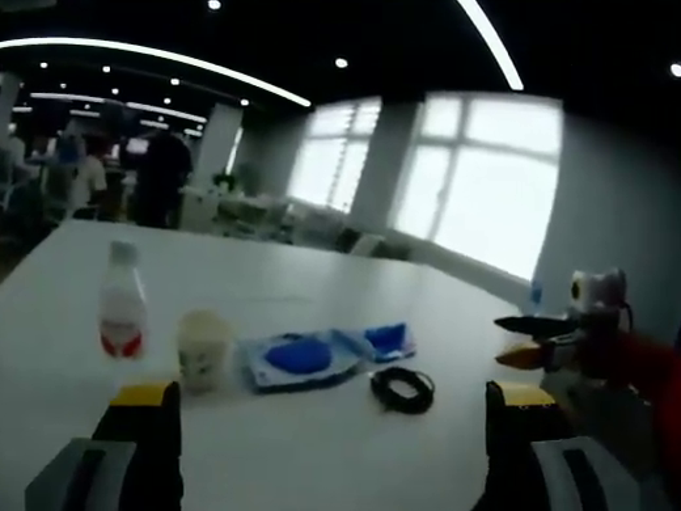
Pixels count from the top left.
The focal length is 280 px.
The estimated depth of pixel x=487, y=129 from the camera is 233.0 cm.
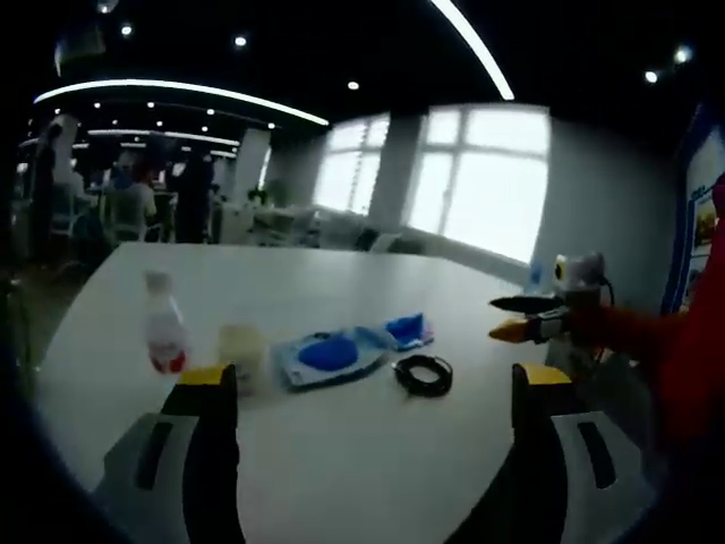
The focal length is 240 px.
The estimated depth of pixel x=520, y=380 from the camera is 8.2 cm.
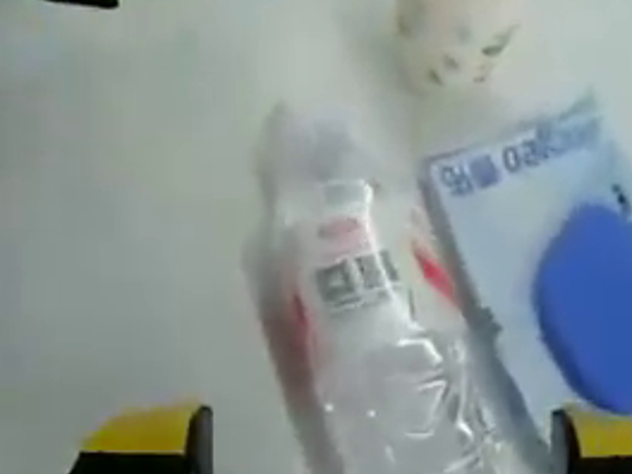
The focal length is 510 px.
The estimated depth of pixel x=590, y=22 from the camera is 29.1 cm.
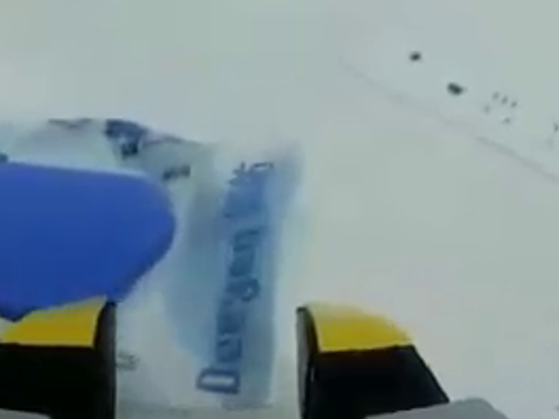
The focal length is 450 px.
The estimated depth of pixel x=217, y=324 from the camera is 14.6 cm.
